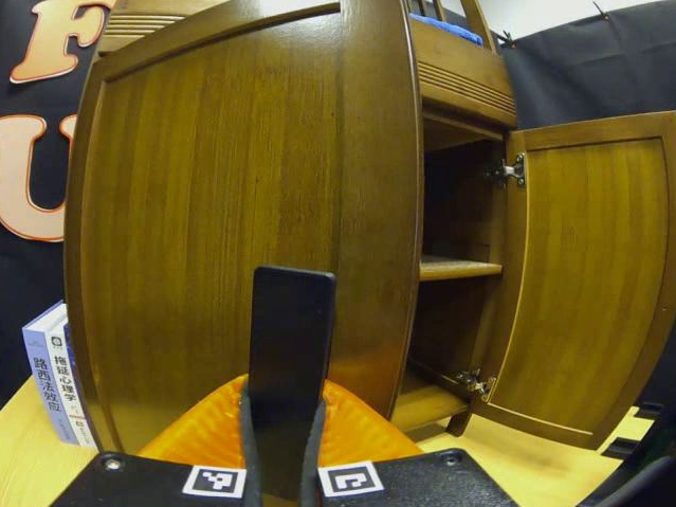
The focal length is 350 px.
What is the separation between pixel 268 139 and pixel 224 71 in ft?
0.196

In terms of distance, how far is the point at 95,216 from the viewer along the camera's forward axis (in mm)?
211

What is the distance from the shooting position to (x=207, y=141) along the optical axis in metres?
0.161

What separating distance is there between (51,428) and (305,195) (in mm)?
652

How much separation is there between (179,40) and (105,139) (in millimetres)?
105

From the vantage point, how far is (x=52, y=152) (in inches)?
18.54

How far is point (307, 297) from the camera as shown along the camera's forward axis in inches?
4.15

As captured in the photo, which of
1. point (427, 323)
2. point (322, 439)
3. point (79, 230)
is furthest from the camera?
point (427, 323)

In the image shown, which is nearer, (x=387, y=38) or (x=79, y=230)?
(x=387, y=38)

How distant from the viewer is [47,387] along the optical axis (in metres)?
0.318

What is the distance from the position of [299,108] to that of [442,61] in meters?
0.328

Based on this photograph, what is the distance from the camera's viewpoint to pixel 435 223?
61.8 centimetres

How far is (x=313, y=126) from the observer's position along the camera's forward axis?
0.467ft

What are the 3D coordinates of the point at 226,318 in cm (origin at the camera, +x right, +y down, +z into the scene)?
(-5.5, 3.8, 16.3)

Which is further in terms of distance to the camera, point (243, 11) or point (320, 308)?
point (243, 11)

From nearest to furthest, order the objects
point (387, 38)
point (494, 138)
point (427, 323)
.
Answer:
point (387, 38), point (494, 138), point (427, 323)

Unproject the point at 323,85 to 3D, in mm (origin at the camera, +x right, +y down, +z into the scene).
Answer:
(-4, -87, 138)

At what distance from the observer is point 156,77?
0.171 meters

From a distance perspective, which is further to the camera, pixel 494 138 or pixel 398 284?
pixel 494 138

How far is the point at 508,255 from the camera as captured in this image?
18.28 inches

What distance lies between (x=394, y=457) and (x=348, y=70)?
0.545ft

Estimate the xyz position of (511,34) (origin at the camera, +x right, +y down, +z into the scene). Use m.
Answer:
(0.760, -0.935, 0.955)

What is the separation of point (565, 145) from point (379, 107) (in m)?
0.379
